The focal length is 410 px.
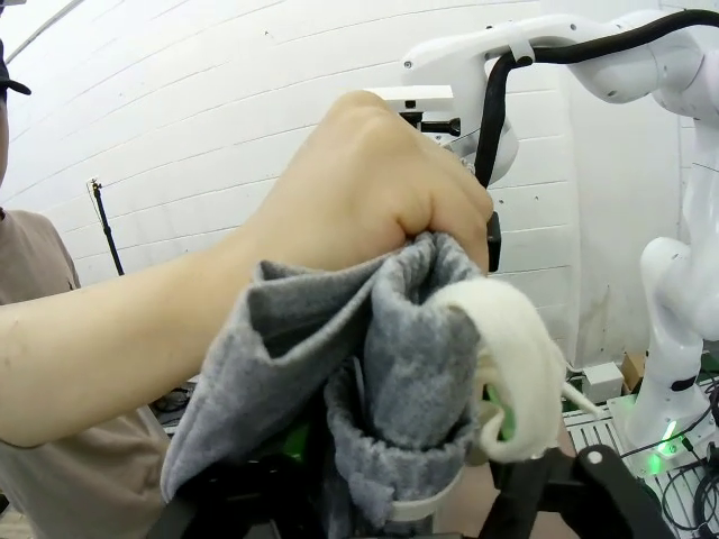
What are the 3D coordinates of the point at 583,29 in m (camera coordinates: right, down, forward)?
(0.263, -0.285, 0.359)

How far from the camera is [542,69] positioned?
4.535 ft

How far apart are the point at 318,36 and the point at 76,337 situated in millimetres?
1691

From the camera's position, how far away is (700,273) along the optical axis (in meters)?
0.440

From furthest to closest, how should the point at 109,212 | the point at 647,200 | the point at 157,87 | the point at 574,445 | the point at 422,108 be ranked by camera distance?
the point at 109,212 → the point at 157,87 → the point at 647,200 → the point at 574,445 → the point at 422,108

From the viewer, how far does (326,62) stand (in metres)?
1.542

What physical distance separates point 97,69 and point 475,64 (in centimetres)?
215.1

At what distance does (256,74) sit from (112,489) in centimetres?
164.7

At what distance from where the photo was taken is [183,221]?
1871 millimetres

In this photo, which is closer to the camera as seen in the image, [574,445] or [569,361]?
[574,445]

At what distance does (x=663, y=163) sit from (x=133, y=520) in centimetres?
210.3

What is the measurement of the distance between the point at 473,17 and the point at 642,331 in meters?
1.651

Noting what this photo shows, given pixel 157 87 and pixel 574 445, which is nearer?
pixel 574 445

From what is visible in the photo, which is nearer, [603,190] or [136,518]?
[136,518]

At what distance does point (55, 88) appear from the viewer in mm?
1700

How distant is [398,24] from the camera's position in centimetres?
144.7

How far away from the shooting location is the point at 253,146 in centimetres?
170.0

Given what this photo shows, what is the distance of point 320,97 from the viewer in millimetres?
1595

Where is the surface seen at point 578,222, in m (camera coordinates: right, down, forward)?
(0.946, -0.221, 1.559)

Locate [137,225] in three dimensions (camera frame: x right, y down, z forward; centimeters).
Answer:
(-116.3, -26.1, 192.6)

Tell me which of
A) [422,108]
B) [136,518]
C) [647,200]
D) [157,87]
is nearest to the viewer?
[422,108]

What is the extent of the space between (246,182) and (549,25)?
5.157 feet

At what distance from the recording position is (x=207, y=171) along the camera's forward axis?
69.66 inches
